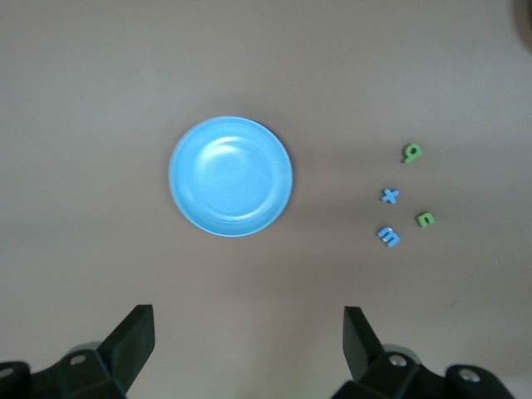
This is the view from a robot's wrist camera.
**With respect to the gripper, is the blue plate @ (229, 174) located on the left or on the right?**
left

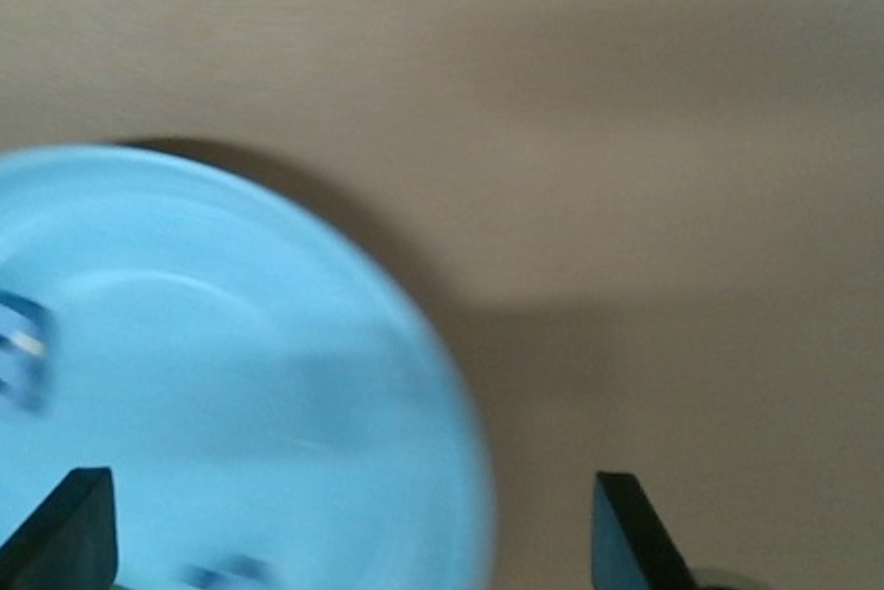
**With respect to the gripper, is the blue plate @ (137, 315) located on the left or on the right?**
left

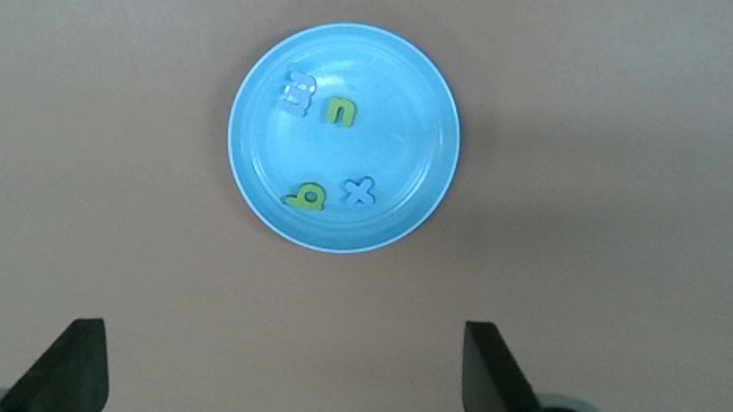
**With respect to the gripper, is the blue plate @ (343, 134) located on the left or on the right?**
right

